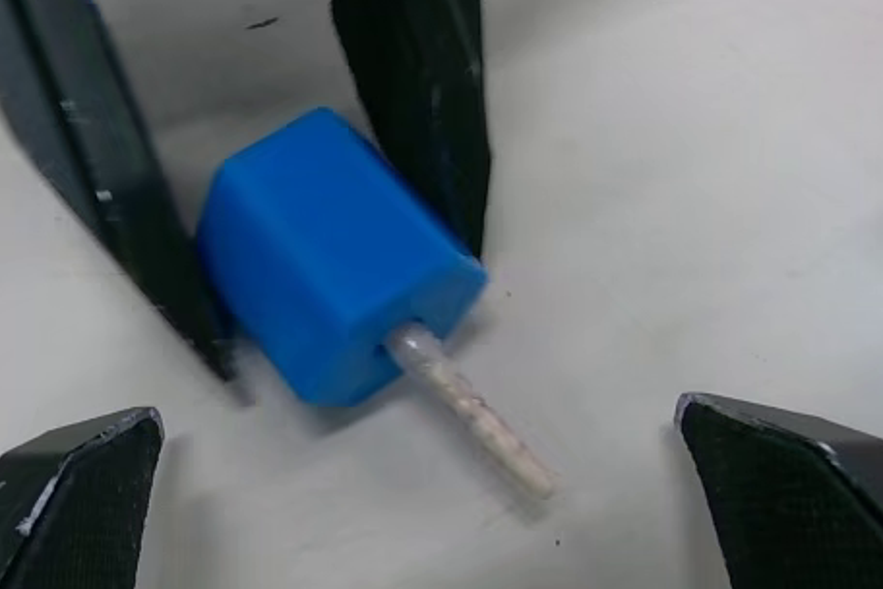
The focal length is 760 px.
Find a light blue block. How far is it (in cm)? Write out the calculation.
Position in the image: (320, 248)
Opposite edges: (240, 151), (390, 332)
Size in pixels = √((390 − 240)² + (332 − 151)²) = 235 px
Actual size ≈ 3.2 cm
Distance = focal length × actual size / size in pixels = 760 × 3.2 / 235 = 10.3 cm
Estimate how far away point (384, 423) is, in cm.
11.2
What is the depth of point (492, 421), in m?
0.101
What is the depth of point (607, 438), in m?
0.110
